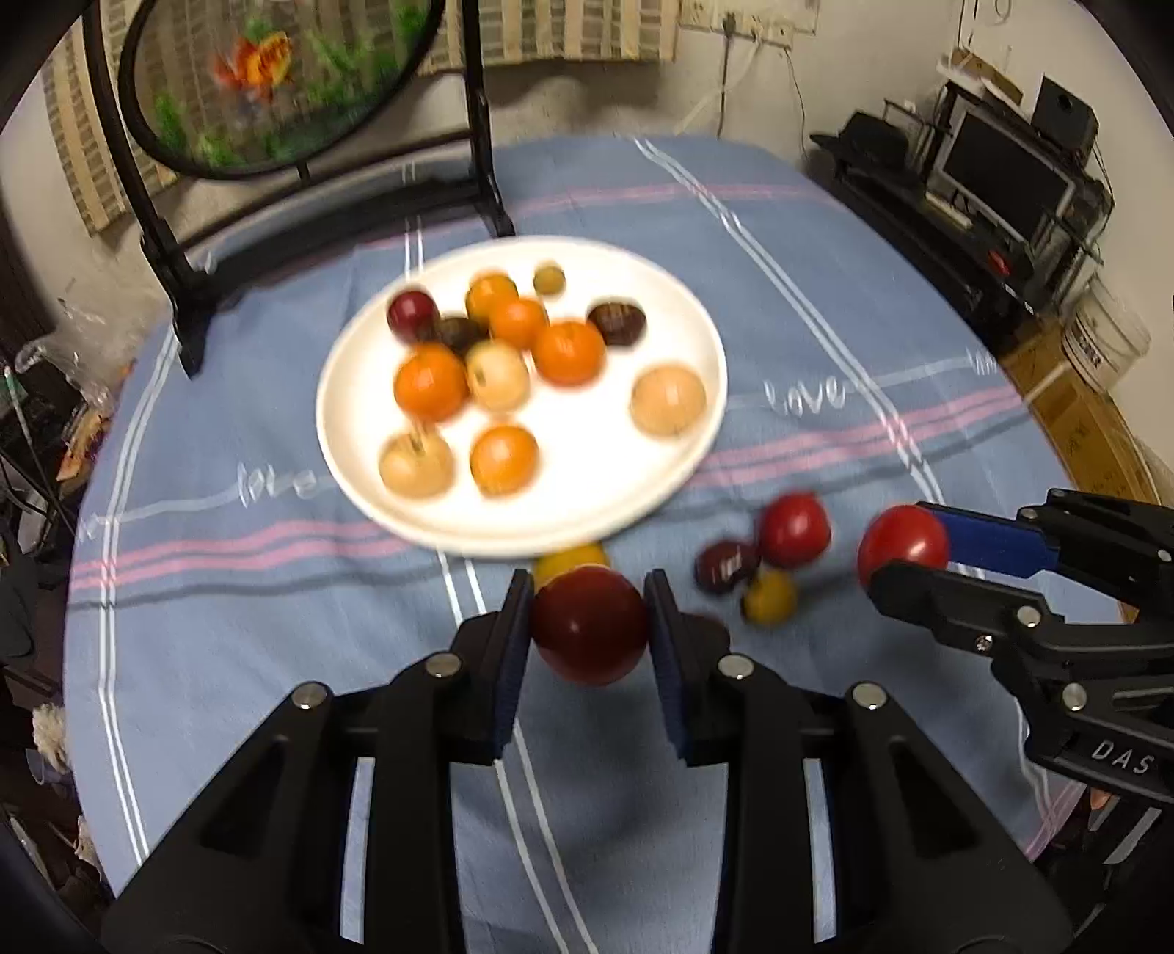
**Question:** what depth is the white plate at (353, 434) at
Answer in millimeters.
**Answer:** 246

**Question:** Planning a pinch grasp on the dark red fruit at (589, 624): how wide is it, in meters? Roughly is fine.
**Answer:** 0.03

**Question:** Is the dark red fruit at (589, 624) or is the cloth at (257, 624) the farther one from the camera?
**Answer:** cloth

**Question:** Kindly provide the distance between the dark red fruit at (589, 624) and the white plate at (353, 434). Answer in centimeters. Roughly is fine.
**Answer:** 21

